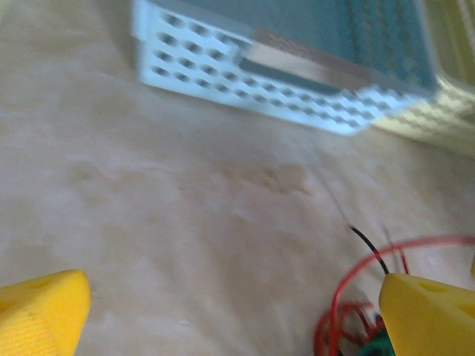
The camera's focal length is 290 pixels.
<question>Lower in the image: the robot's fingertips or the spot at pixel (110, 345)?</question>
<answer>the spot at pixel (110, 345)</answer>
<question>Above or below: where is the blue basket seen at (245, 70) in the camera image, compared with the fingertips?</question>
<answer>above</answer>
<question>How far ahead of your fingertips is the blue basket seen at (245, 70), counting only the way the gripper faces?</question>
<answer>12.9 cm</answer>
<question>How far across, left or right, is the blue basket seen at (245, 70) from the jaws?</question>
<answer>0.6 cm right</answer>
